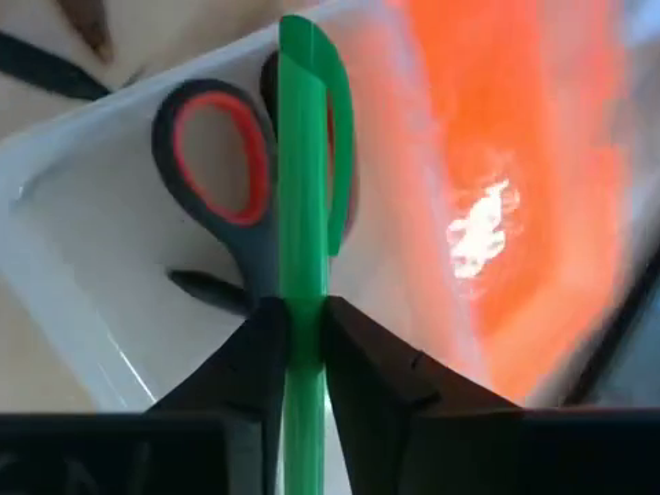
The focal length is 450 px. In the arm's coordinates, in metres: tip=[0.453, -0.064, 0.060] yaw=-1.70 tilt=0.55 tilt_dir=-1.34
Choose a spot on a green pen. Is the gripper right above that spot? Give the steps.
Green pen: at (301, 206)
Going straight down, the gripper lands at: (214, 270)
Error right in the image ~ -0.007 m (measured in the arm's xy plane; from this camera angle, the point appears right of the landing spot)
Error up in the image ~ 0.028 m
Image right, in the arm's axes = (cos(yaw), sin(yaw)) = (cos(-1.70), sin(-1.70)) = (-0.129, -0.992)
Image up, in the arm's axes = (-sin(yaw), cos(yaw)) = (0.992, -0.129)
Move = error right * image right + error up * image up = -0.007 * (-0.129, -0.992) + 0.028 * (0.992, -0.129) = (0.029, 0.003) m
Target = tip + move = (0.453, -0.064) + (0.029, 0.003) = (0.482, -0.061) m
Length of the move = sqrt(0.029**2 + 0.003**2) = 0.029 m
Lined up (within 0.02 m)? 0.029 >= 0.02, so no
